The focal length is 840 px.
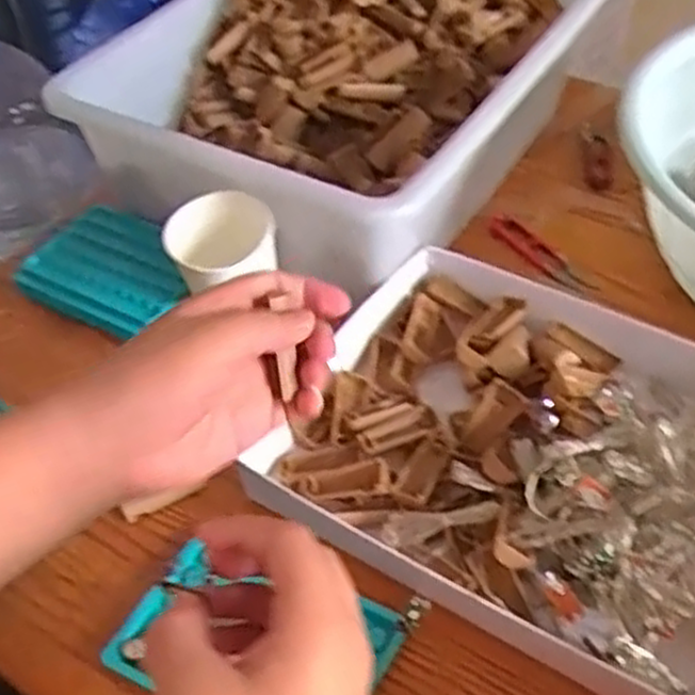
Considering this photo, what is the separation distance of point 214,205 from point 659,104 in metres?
0.327

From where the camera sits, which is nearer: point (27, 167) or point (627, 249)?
point (627, 249)

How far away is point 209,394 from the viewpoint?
1.165 ft

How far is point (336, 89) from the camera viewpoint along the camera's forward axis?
645mm

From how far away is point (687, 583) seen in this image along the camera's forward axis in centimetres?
40.2

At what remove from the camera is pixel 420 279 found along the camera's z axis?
57.1cm

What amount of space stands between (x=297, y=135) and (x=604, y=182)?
25.1cm

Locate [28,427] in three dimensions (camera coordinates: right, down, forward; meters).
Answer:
(-0.124, 0.032, 0.326)

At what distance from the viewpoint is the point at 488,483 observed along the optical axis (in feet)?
1.477

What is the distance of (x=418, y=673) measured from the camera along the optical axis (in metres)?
0.409

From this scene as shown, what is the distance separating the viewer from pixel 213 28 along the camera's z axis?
2.318 feet

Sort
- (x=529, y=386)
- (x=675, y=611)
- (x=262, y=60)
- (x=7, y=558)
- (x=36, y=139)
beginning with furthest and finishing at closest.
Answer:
1. (x=36, y=139)
2. (x=262, y=60)
3. (x=529, y=386)
4. (x=675, y=611)
5. (x=7, y=558)

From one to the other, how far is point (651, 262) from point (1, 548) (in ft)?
1.549

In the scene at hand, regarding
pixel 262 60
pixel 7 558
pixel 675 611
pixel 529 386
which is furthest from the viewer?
pixel 262 60

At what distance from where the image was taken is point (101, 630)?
1.407 ft

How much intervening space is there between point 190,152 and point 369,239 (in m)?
0.132

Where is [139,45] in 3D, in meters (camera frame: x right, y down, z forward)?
(-0.154, -0.222, 0.652)

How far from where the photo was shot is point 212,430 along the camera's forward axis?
0.367m

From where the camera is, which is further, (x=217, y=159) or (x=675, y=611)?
(x=217, y=159)

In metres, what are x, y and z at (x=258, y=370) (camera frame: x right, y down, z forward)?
(-0.039, 0.011, 0.374)

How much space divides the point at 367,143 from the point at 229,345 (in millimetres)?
316

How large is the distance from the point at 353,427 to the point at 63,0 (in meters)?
1.421
